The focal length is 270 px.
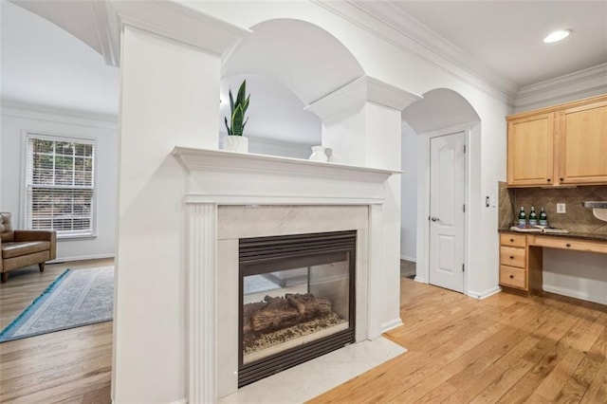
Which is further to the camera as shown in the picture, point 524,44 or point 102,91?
point 102,91

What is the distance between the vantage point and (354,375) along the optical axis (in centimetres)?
176

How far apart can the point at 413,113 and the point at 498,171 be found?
1.34 meters

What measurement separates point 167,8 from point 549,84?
441 centimetres

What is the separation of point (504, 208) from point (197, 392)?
4.00 metres

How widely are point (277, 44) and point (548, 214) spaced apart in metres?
3.90

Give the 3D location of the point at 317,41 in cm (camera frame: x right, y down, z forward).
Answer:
(10, -119, 201)

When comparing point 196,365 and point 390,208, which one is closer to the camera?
point 196,365

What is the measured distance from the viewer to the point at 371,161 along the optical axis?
228cm

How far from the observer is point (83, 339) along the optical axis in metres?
2.26

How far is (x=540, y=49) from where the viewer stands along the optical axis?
2.79m

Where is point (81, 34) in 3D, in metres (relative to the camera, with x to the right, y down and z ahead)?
(-1.36, -1.02, 1.65)

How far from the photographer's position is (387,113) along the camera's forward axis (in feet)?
7.82

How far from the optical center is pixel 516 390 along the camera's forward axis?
164 centimetres

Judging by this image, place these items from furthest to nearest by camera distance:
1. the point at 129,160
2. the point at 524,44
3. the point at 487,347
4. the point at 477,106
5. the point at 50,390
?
1. the point at 477,106
2. the point at 524,44
3. the point at 487,347
4. the point at 50,390
5. the point at 129,160

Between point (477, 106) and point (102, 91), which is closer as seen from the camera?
point (477, 106)

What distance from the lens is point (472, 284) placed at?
328cm

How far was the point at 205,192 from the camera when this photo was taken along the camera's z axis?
147 centimetres

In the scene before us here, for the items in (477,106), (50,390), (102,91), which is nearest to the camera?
(50,390)

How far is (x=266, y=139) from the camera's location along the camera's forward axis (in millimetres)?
6770

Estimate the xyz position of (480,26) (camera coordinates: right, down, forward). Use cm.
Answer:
(159, -158, 243)

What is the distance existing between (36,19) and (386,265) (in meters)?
3.79

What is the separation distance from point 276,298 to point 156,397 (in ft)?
2.86
